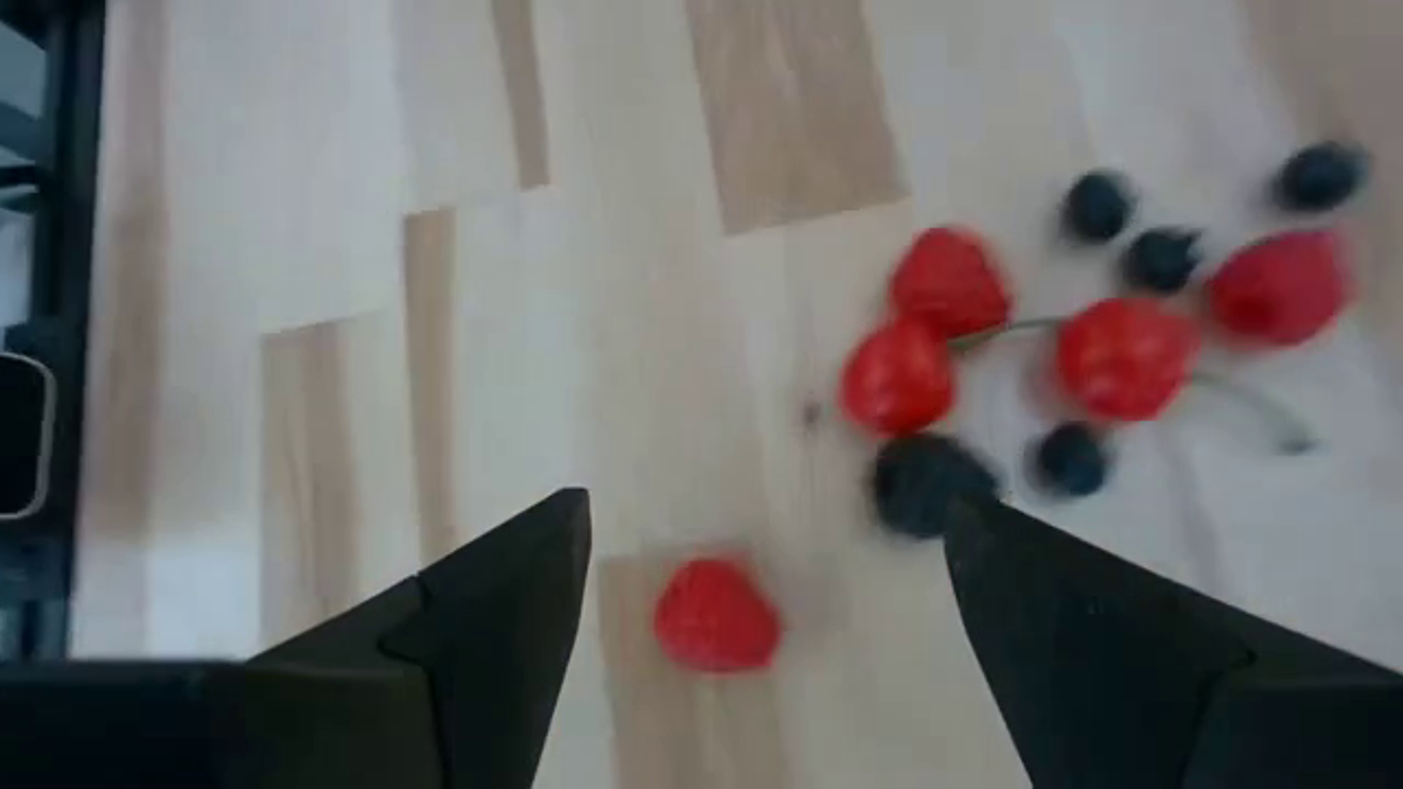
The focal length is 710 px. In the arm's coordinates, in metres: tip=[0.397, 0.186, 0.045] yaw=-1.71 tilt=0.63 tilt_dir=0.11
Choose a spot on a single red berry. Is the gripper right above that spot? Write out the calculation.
Single red berry: at (711, 610)
Spot straight below the gripper: (792, 535)
Offset right in the image ≈ -0.016 m
Offset up in the image ≈ -0.015 m
Image right, in the arm's axes = (cos(yaw), sin(yaw)) = (cos(-1.71), sin(-1.71)) = (-0.139, -0.990)
Image up, in the arm's axes = (-sin(yaw), cos(yaw)) = (0.990, -0.139)
Move = offset right × image right + offset up × image up = -0.016 × (-0.139, -0.990) + (-0.015) × (0.990, -0.139) = (-0.013, 0.018) m
Goal = tip + move = (0.397, 0.186) + (-0.013, 0.018) = (0.384, 0.204) m
Length of the move = √((-0.013)² + 0.018²) = 0.022 m
Lined up (within 0.02 m)? 0.022 ≥ 0.02, so no
